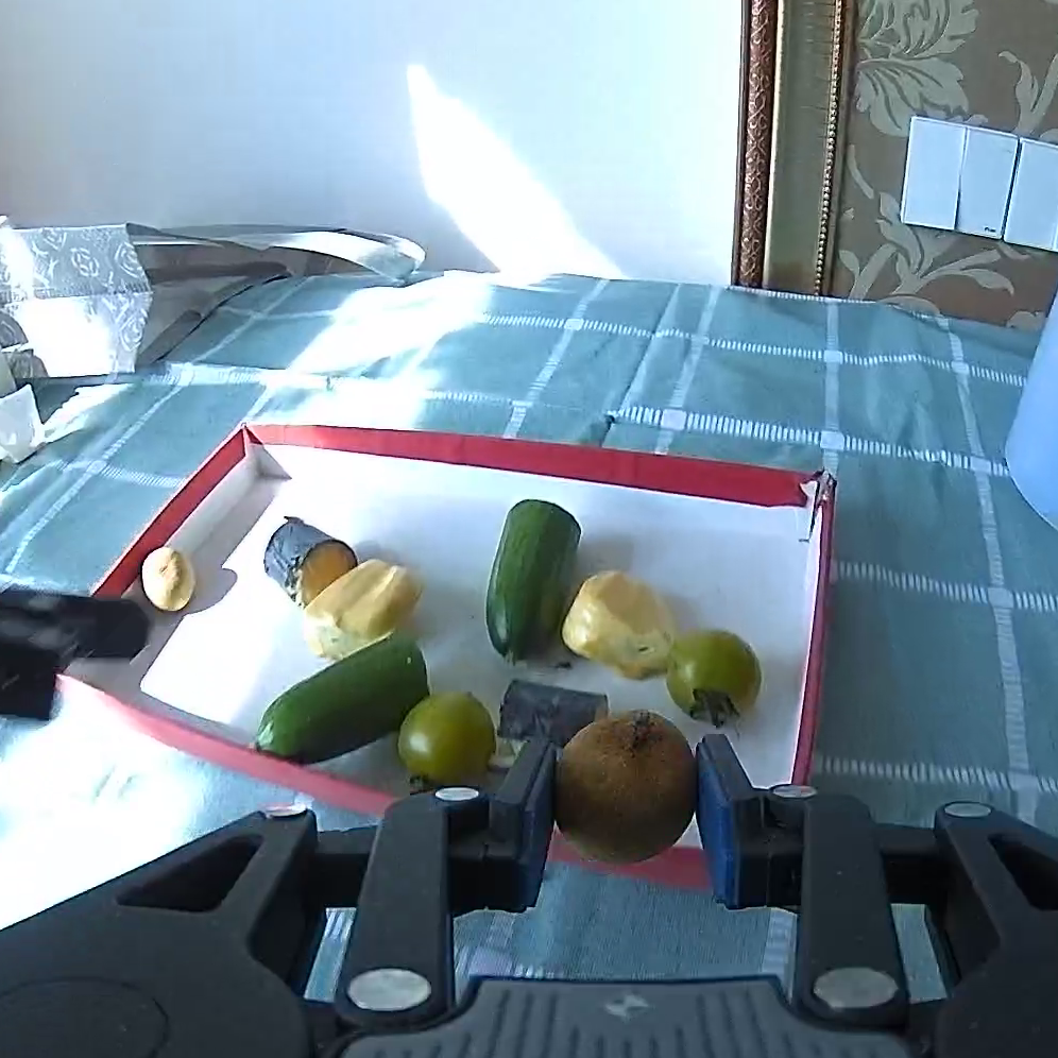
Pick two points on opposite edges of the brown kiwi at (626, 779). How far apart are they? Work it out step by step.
True span ≈ 2.7 cm
Edges: (626, 712), (626, 865)
Span in pixels = 865 − 712 = 153 px
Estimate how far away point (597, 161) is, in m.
0.659
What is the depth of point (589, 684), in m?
0.312
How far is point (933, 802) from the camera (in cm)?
26.9
